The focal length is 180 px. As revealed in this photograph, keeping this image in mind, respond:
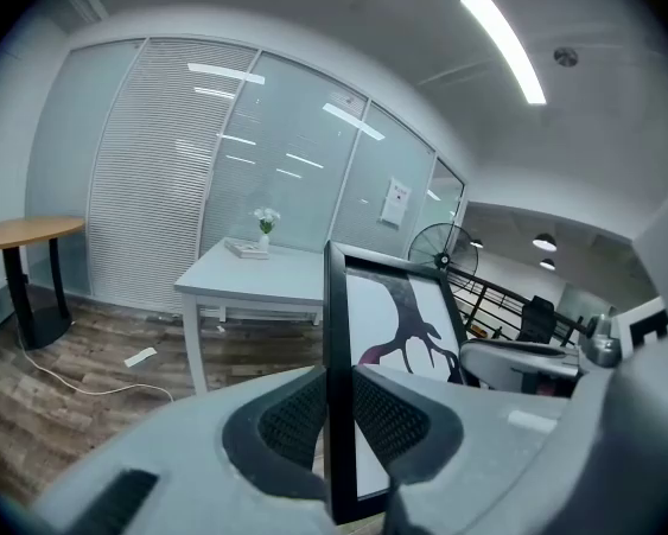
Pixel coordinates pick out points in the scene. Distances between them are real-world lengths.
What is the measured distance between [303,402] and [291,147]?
5.473 ft

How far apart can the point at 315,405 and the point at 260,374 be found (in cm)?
126.8

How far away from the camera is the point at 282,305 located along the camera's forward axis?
612 mm

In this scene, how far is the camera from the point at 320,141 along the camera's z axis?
139.8 cm

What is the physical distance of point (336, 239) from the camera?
1755mm

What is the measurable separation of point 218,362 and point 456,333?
4.560 feet

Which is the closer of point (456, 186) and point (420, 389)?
point (420, 389)

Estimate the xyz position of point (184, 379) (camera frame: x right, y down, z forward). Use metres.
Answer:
(-0.930, 0.670, 0.799)

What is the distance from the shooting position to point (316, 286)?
0.78 m

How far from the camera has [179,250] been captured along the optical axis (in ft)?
3.88

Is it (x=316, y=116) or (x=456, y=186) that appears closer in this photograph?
(x=316, y=116)

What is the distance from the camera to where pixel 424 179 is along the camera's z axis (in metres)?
2.00

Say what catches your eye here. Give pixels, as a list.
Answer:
- round wooden side table (20, 235)

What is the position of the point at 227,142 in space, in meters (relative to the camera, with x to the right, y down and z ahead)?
(-0.807, -0.956, 1.111)

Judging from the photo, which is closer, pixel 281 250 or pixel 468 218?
pixel 281 250

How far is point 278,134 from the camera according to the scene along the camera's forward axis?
124.4 cm

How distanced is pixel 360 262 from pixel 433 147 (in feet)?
8.58

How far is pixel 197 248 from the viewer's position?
1.24 meters
